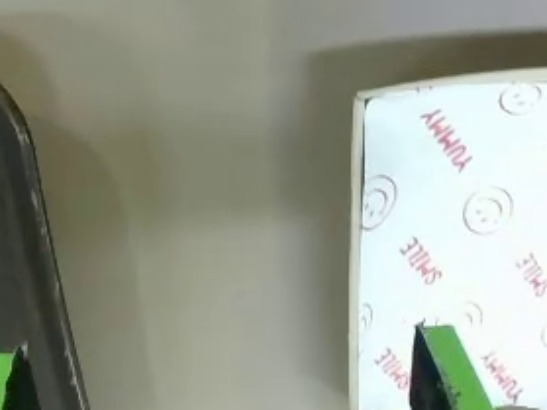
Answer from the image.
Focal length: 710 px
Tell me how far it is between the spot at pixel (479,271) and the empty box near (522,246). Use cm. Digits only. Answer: 1.8
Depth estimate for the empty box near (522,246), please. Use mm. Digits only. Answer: 239
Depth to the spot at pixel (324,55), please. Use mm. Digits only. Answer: 210
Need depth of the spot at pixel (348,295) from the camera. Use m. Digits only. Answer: 0.241
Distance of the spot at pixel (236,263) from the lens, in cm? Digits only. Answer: 23.5
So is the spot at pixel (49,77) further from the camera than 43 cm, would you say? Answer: no
